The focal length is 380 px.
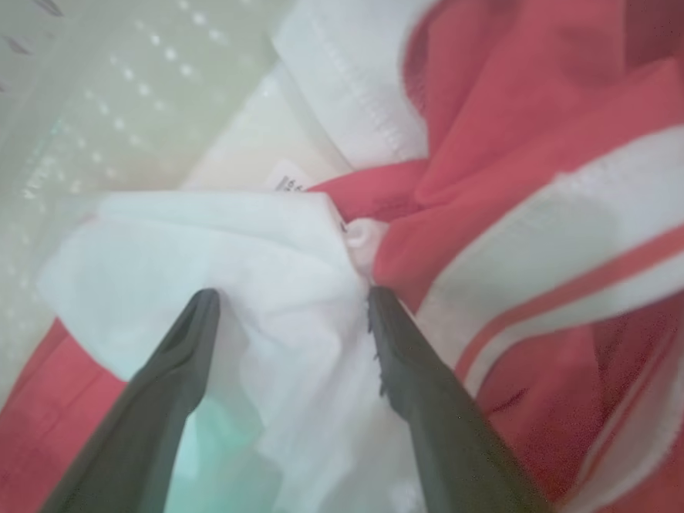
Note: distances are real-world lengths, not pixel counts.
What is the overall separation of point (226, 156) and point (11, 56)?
0.205ft

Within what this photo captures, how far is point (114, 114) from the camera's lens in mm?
108

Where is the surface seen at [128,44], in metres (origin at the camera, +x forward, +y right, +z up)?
(0.099, -0.060, 0.060)

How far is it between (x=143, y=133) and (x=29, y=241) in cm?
5.4

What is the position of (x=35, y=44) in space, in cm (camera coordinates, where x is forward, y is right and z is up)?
(8.3, -7.6, 5.3)

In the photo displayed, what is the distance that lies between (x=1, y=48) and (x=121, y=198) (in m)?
0.049

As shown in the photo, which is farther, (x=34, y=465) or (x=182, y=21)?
(x=34, y=465)

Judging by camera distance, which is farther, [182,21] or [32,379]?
[32,379]

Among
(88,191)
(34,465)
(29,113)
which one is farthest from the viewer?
(34,465)

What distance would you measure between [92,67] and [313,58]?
6.5 centimetres

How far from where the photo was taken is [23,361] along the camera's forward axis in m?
0.128

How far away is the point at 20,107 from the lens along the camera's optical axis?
0.295 feet

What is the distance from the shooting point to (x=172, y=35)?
0.340 ft

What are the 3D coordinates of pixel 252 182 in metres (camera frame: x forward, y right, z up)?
(0.127, -0.031, 0.026)

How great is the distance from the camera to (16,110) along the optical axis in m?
0.090

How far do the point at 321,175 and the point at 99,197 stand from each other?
7.4 centimetres

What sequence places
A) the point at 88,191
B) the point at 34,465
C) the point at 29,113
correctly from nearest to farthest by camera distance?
the point at 29,113, the point at 88,191, the point at 34,465

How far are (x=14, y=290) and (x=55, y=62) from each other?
0.264ft

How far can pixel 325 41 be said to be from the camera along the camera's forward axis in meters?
0.116

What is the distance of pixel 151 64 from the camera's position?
0.345 feet

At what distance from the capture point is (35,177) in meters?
0.105

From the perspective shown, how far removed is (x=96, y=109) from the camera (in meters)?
0.104
